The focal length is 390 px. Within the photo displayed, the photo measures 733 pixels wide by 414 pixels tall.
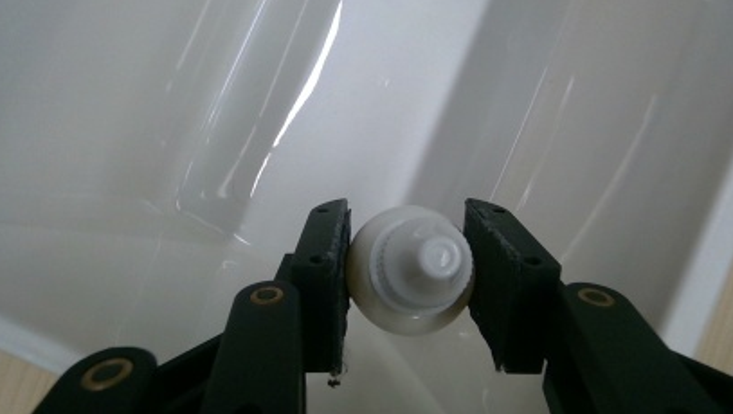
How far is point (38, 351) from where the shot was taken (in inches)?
8.09

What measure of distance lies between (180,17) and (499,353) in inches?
8.84

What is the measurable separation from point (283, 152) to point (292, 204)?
2.8cm

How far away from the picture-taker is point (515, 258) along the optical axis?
7.5cm

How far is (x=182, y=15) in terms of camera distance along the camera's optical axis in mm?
209

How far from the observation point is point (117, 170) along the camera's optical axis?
0.679ft

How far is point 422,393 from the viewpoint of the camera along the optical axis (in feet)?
0.650

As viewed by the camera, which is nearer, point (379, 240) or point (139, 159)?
point (379, 240)

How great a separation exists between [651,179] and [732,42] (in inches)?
3.30

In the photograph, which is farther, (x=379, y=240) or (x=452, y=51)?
(x=452, y=51)

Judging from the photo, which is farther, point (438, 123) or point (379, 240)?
point (438, 123)

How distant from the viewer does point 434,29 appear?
20.4 cm

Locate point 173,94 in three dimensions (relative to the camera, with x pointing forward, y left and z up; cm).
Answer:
(20.7, 10.2, 6.0)

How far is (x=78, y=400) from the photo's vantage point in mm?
51

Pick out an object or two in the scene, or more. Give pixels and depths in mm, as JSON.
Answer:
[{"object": "small white capped bottle", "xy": [415, 270], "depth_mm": 80}]

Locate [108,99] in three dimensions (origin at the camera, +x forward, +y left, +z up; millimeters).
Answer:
(208, 138, 57)

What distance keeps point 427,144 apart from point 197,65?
12.9cm

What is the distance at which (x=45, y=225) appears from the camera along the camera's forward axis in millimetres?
207
